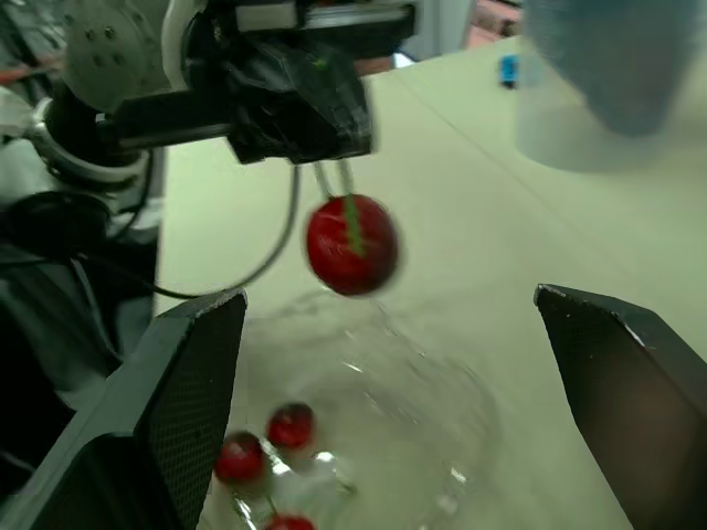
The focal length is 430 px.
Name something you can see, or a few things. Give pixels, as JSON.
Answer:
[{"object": "thin green stem", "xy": [351, 211]}]

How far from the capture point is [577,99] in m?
0.41

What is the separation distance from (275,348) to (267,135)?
0.23 meters

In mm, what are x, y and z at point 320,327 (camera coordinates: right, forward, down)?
(-27, 346, 49)

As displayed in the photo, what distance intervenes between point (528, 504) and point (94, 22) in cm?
32.2

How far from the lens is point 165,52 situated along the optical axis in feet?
0.51

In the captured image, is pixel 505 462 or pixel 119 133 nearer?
pixel 119 133

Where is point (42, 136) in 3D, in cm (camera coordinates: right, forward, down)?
(-18.7, 25.6, -7.7)

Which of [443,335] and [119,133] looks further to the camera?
[443,335]

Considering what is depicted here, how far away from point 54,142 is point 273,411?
0.717 feet

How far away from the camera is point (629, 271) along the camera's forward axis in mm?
340

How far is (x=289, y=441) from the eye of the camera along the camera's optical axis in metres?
0.27

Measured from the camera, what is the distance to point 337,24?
14.8 cm

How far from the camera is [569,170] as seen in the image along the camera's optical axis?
458 mm

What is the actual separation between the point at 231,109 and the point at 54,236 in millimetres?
214

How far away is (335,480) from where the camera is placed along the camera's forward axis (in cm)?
25.8

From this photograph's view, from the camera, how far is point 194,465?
69 mm

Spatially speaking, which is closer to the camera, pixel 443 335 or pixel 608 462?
pixel 608 462
